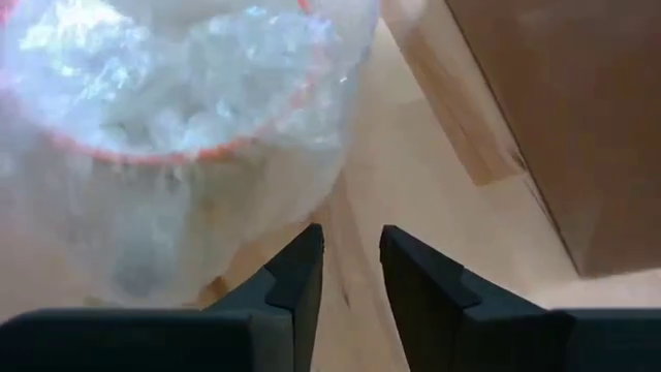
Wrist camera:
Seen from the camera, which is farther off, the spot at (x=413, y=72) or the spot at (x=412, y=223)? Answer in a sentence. That's the spot at (x=413, y=72).
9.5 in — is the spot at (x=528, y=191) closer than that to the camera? yes
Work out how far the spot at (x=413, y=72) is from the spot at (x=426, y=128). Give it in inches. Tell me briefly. Just about 1.4 in.
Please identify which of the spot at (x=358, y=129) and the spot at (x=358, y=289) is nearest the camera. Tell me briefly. The spot at (x=358, y=289), I think.
